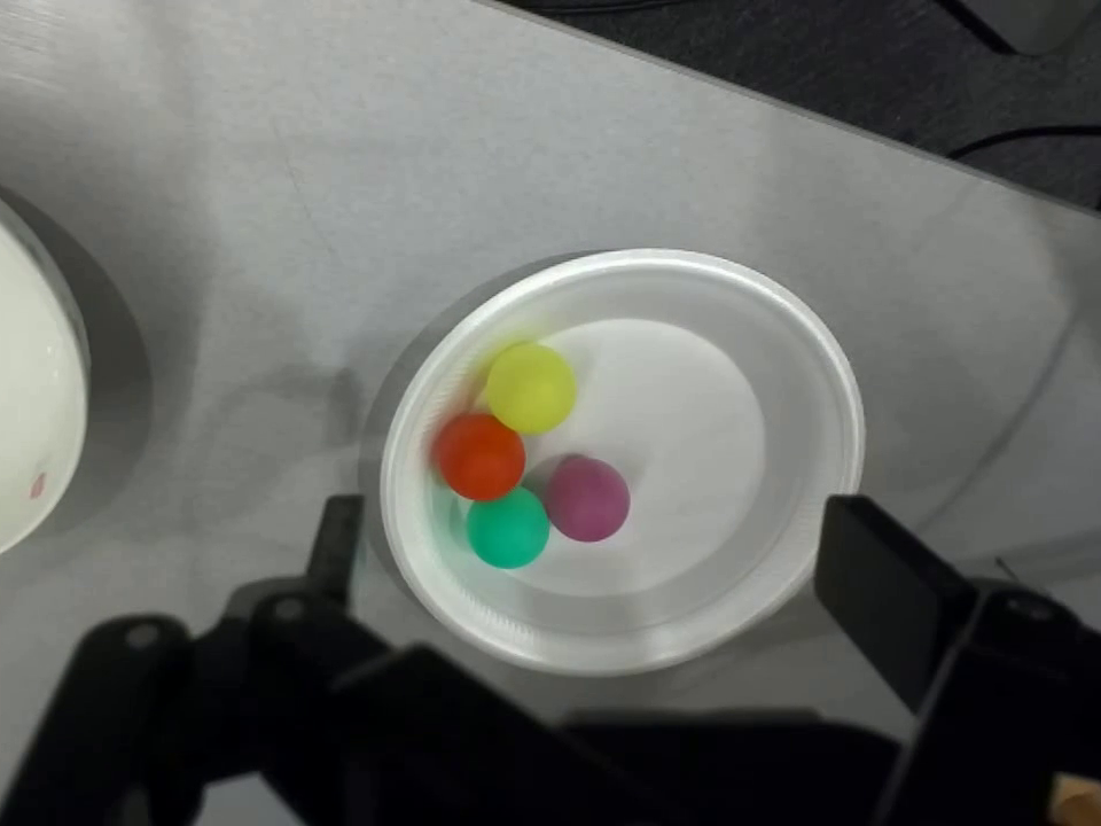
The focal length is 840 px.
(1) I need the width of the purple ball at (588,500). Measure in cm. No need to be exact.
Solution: Approx. 4 cm.
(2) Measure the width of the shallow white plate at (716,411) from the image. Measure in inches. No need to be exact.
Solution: Approx. 9 in.
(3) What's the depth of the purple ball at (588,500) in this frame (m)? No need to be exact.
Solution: Approx. 0.38 m.
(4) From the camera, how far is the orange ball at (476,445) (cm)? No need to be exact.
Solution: Approx. 37 cm.
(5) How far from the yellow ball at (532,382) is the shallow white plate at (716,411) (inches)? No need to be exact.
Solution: Approx. 4 in.
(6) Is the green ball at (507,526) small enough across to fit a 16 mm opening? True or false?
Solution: False.
